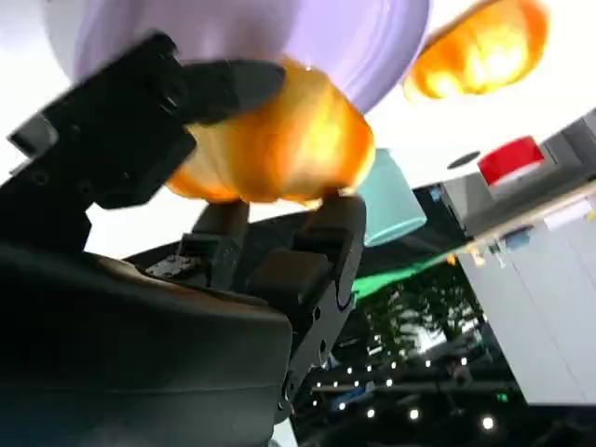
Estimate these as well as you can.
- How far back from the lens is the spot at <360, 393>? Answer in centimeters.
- Roughly 422.1 centimeters.
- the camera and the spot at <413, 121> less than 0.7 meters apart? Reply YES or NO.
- YES
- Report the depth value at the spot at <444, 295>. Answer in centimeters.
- Maybe 397.5 centimeters.
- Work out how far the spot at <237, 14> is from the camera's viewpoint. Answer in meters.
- Looks like 0.184 meters.
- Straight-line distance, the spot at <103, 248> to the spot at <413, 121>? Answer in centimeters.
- Straight line: 37.8 centimeters.
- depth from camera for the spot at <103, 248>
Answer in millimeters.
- About 422 millimeters from the camera.
